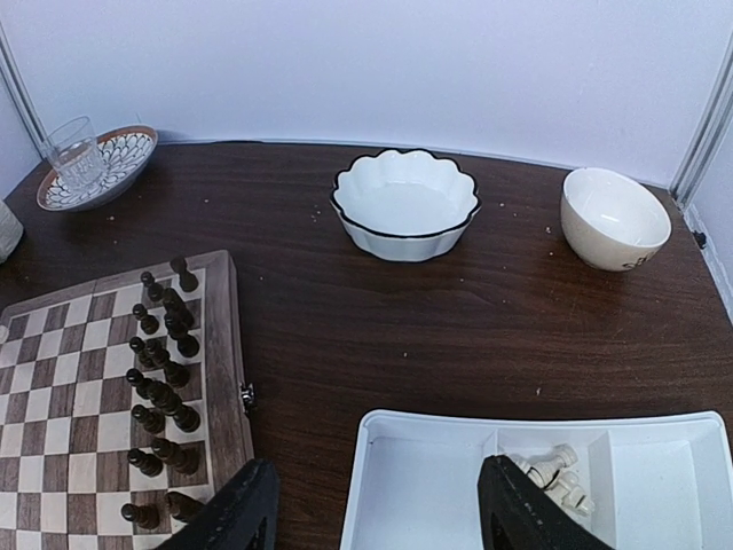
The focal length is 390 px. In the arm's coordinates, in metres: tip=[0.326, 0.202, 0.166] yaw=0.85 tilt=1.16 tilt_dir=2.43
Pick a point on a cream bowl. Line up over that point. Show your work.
Cream bowl: pixel (614, 218)
Going straight down, the gripper lands at: (388, 528)
Offset right in the picture: about 0.251 m
Offset up in the picture: about 0.258 m
Picture right, in the arm's axes = (cos(yaw), sin(yaw)) = (cos(0.85), sin(0.85)) = (0.660, 0.751)
Picture up, in the arm's axes = (-sin(yaw), cos(yaw)) = (-0.751, 0.660)
Move = offset right * picture right + offset up * picture up = 0.251 * (0.660, 0.751) + 0.258 * (-0.751, 0.660) = (-0.028, 0.359) m
Goal = tip + move = (0.326, 0.202) + (-0.028, 0.359) = (0.298, 0.561) m
Distance to move = sqrt((-0.028)^2 + 0.359^2) = 0.360 m
Already lined up (within 0.02 m)? 0.360 >= 0.02, so no
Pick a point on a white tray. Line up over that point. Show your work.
White tray: pixel (458, 435)
Going straight down, the gripper lands at: (388, 528)
Offset right in the picture: about 0.047 m
Offset up in the picture: about 0.056 m
Picture right, in the arm's axes = (cos(yaw), sin(yaw)) = (cos(0.85), sin(0.85)) = (0.660, 0.751)
Picture up, in the arm's axes = (-sin(yaw), cos(yaw)) = (-0.751, 0.660)
Move = offset right * picture right + offset up * picture up = 0.047 * (0.660, 0.751) + 0.056 * (-0.751, 0.660) = (-0.011, 0.072) m
Goal = tip + move = (0.326, 0.202) + (-0.011, 0.072) = (0.315, 0.274) m
Distance to move = sqrt((-0.011)^2 + 0.072^2) = 0.073 m
Already lined up (within 0.02 m)? 0.073 >= 0.02, so no
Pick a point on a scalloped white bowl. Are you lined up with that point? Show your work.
Scalloped white bowl: pixel (406, 204)
Going straight down, the gripper lands at: (388, 528)
Offset right in the picture: about 0.029 m
Offset up in the picture: about 0.299 m
Picture right, in the arm's axes = (cos(yaw), sin(yaw)) = (cos(0.85), sin(0.85)) = (0.660, 0.751)
Picture up, in the arm's axes = (-sin(yaw), cos(yaw)) = (-0.751, 0.660)
Move = offset right * picture right + offset up * picture up = 0.029 * (0.660, 0.751) + 0.299 * (-0.751, 0.660) = (-0.205, 0.219) m
Goal = tip + move = (0.326, 0.202) + (-0.205, 0.219) = (0.121, 0.421) m
Distance to move = sqrt((-0.205)^2 + 0.219^2) = 0.300 m
Lined up (within 0.02 m)? 0.300 >= 0.02, so no
